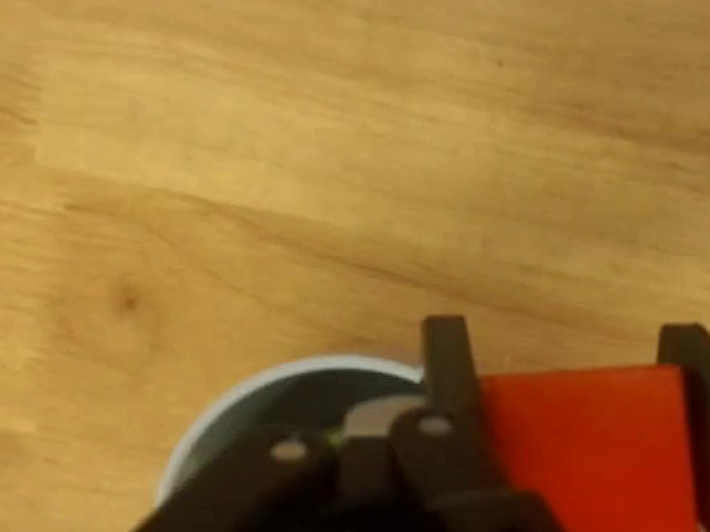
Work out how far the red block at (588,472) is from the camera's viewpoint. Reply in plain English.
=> The camera is separated from the red block at (588,472) by 14.3 cm.
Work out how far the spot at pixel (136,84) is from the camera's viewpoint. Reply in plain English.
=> The camera is separated from the spot at pixel (136,84) by 26.6 cm.
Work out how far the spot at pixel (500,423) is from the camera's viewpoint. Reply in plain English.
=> The camera is separated from the spot at pixel (500,423) by 14.5 cm.
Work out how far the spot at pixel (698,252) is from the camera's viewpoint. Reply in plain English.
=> The camera is separated from the spot at pixel (698,252) by 24.0 cm.
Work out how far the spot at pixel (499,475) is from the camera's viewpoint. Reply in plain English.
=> The camera is separated from the spot at pixel (499,475) by 11.6 cm.
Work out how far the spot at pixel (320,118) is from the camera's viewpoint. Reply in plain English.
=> The camera is separated from the spot at pixel (320,118) by 25.6 cm.
